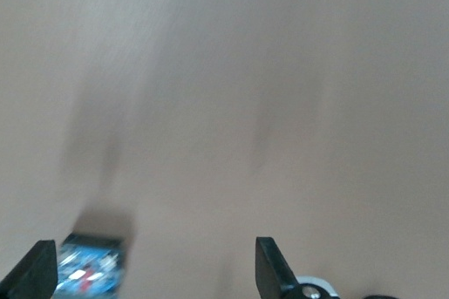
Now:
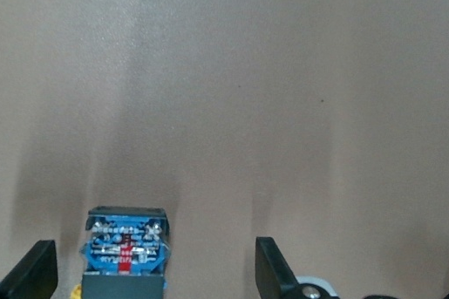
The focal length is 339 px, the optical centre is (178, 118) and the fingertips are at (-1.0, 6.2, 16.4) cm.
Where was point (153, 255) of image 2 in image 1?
[109, 278]
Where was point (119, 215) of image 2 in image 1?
[86, 246]
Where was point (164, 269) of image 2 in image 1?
[118, 290]
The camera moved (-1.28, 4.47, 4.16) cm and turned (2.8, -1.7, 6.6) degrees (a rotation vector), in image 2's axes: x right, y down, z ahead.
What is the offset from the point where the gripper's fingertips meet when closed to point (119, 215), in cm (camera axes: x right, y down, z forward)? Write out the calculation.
Same point in image 1: (86, 246)
Lens distortion: small
With the camera's turn undone = (86, 246) rotated by (-2.8, 1.7, -6.6) degrees = (111, 274)
Disparity in y = 274 - 215 = 59 px
Pixels from centre = 274 - 118 = 156 px
Depth = (focal length * move down - pixels from centre * move ahead) / disparity = (339 * 4.47 - 156 * 4.16) / 59 = (1515.33 - 648.96) / 59 = 866.37 / 59 = 14.7 cm
Right of the camera = (x - centre x) * depth / focal length = (119 - 178) * 14.7 / 339 = -2.6 cm
Down from the camera = (y - centre y) * depth / focal length = (215 - 118) * 14.7 / 339 = 4.2 cm
Offset = (right, down, depth) - fingertips = (-2.6, 4.2, 14.7) - (-1.0, 6.2, 16.4) = (-1.6, -2.0, -1.7) cm
If I closed now, would that point be between the fingertips? no
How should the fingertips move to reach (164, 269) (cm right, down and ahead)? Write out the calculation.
Same point in image 1: (118, 290)
Lens distortion: small
With the camera's turn undone = (118, 290) rotated by (-2.8, 1.7, -6.6) degrees = (148, 316)
Disparity in y = 316 - 269 = 47 px
Pixels from centre = 316 - 118 = 198 px
Depth = (focal length * move down - pixels from centre * move ahead) / disparity = (339 * 4.47 - 198 * 4.16) / 47 = (1515.33 - 823.68) / 47 = 691.65 / 47 = 14.7 cm
Right of the camera = (x - centre x) * depth / focal length = (164 - 178) * 14.7 / 339 = -0.6 cm
Down from the camera = (y - centre y) * depth / focal length = (269 - 118) * 14.7 / 339 = 6.5 cm
Offset = (right, down, depth) - fingertips = (-0.6, 6.5, 14.7) - (-1.0, 6.2, 16.4) = (0.4, 0.3, -1.7) cm
If I closed now, would that point be between the fingertips? yes
